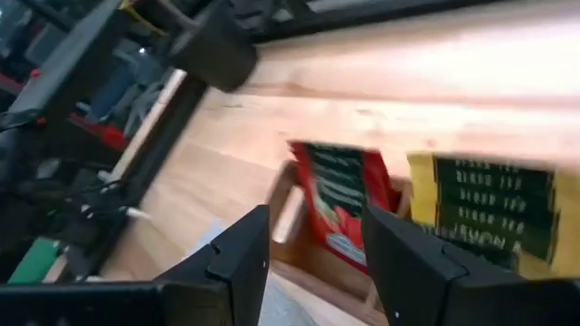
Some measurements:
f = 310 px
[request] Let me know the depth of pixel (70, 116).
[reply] 72.3 cm
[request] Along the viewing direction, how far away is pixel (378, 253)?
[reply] 9.0 cm
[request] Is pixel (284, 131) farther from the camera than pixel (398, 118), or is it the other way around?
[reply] Pixel (284, 131)
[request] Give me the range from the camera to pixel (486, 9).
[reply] 24.8 cm
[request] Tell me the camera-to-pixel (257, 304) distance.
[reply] 8.4 cm
